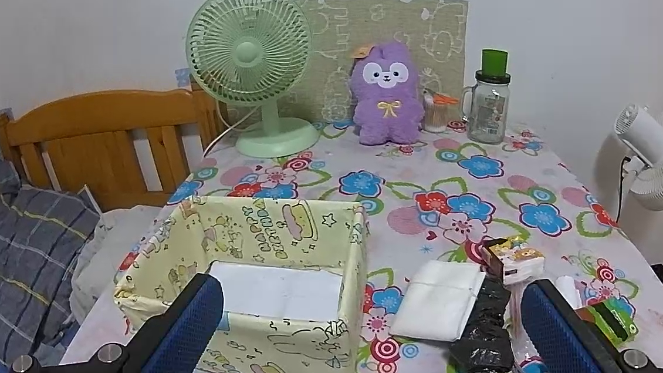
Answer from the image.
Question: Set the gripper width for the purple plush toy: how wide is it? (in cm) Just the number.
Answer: 12.2

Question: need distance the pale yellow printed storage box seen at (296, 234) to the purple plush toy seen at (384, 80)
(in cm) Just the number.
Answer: 42.6

